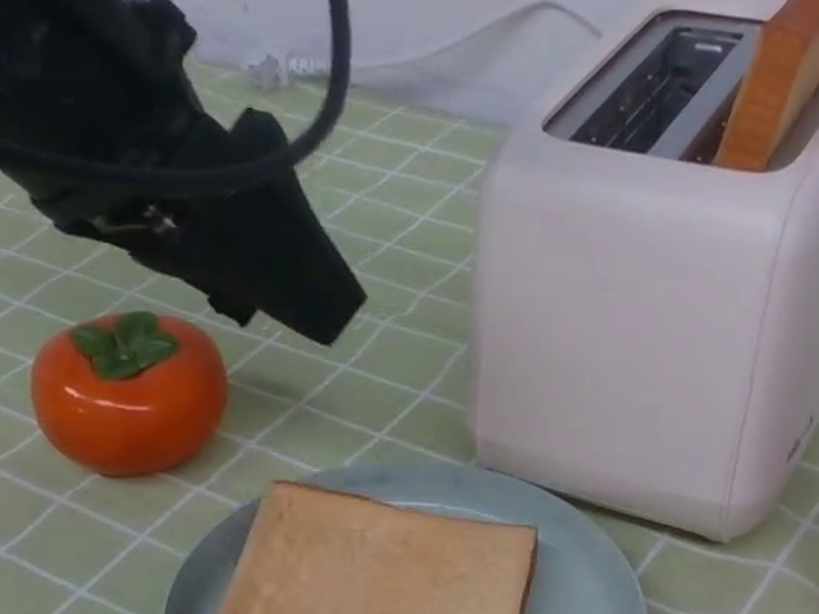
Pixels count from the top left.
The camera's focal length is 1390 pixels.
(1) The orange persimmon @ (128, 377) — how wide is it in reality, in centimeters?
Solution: Something like 8.8 cm.
